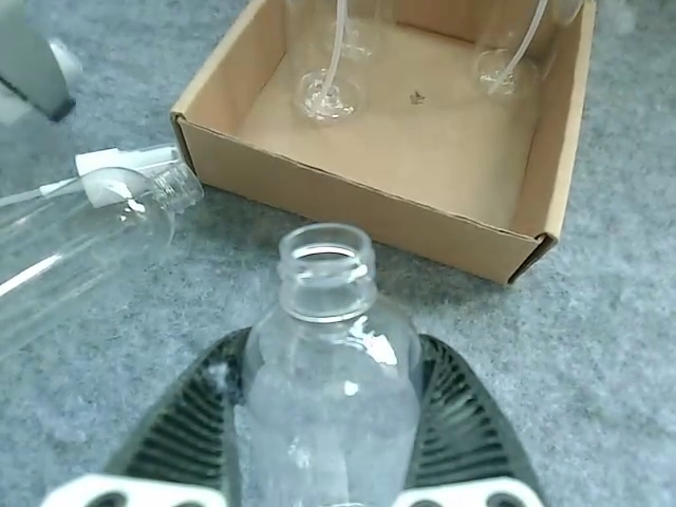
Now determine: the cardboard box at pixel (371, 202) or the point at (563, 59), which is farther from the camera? the point at (563, 59)
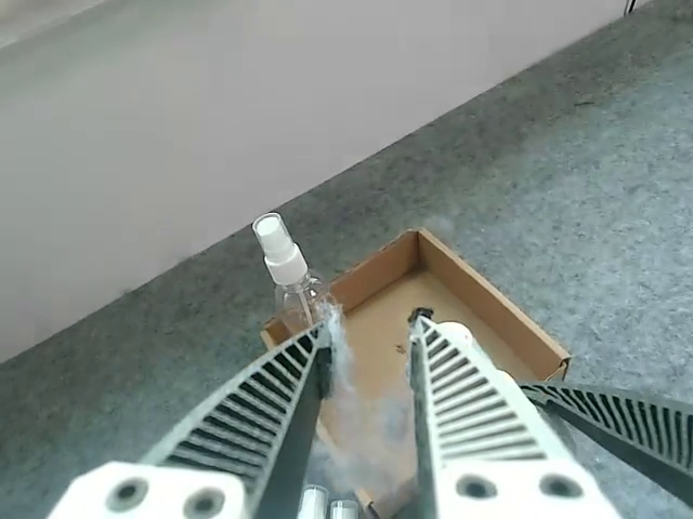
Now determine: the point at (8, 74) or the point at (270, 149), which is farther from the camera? the point at (270, 149)
